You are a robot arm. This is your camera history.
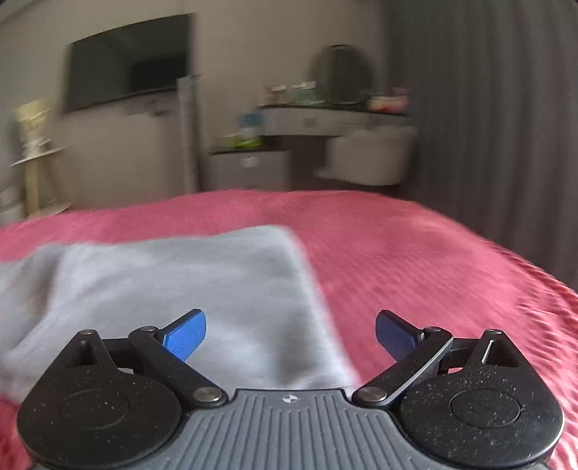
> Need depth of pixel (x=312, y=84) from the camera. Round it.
172 cm
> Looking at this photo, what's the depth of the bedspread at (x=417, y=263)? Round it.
33 cm
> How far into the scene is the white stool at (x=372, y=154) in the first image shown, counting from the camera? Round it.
139 cm
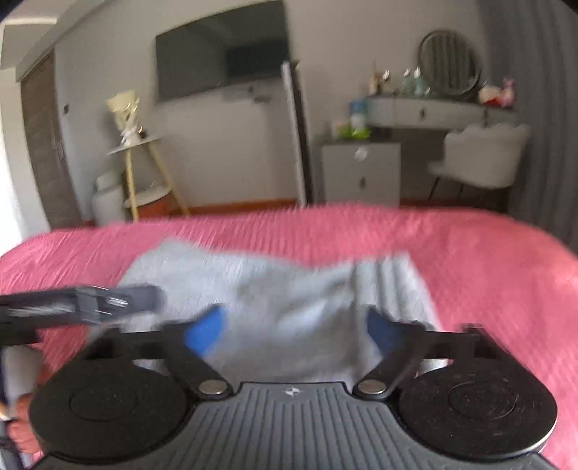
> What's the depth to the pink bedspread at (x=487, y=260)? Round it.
34 cm
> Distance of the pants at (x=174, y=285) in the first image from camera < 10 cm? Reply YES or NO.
NO
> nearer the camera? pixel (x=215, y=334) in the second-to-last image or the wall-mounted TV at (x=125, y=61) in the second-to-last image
Pixel (x=215, y=334) in the second-to-last image
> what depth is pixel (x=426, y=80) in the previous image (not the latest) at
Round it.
134 cm
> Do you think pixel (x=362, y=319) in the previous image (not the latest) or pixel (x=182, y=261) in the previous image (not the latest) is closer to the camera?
Pixel (x=362, y=319) in the previous image (not the latest)
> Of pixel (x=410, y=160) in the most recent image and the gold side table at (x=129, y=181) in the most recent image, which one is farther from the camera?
The gold side table at (x=129, y=181) in the most recent image
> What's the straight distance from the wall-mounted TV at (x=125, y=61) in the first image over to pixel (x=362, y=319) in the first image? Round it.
222 cm
